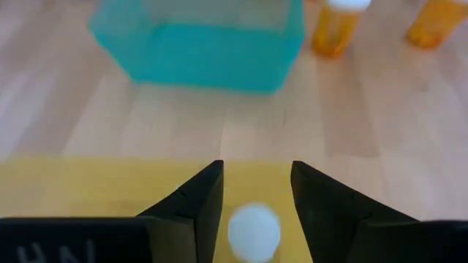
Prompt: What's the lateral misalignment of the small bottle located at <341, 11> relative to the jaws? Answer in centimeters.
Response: 9.1 cm right

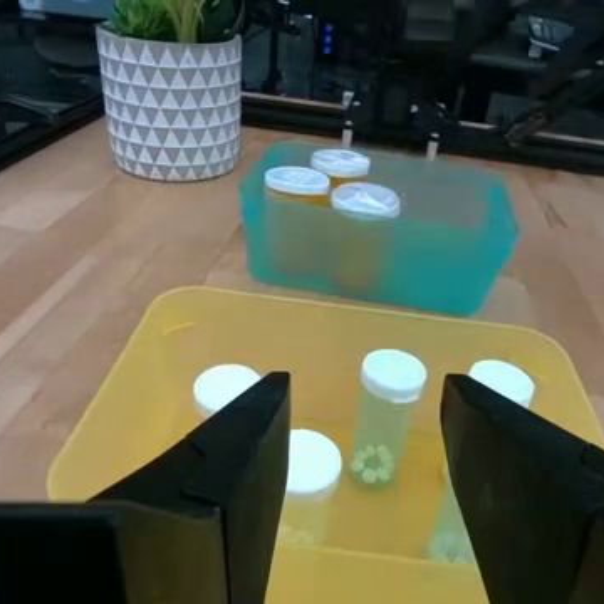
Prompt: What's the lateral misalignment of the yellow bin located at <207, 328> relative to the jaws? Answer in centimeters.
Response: 6.4 cm left

